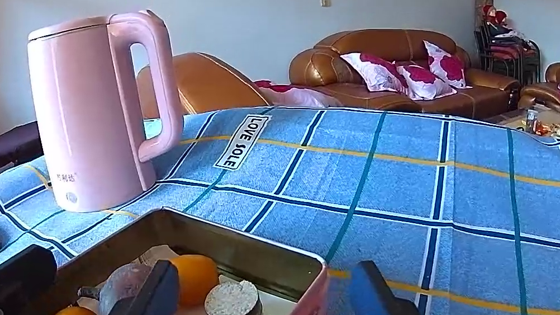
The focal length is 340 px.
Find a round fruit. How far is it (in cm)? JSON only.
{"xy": [198, 272], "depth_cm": 21.2}
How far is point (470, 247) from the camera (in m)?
0.235
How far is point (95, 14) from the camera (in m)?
1.816
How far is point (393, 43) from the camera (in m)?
2.562
